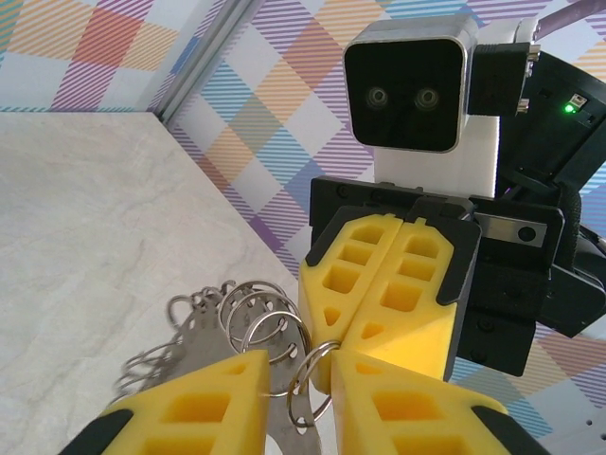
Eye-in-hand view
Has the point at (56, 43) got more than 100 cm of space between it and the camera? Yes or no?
no
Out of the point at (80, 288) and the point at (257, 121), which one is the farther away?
point at (257, 121)
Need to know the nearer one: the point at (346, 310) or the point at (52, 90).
point at (346, 310)
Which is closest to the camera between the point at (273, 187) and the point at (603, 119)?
point at (603, 119)
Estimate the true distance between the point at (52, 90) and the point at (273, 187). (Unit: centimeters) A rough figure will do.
41
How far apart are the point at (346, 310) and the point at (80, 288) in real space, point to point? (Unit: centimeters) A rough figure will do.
40
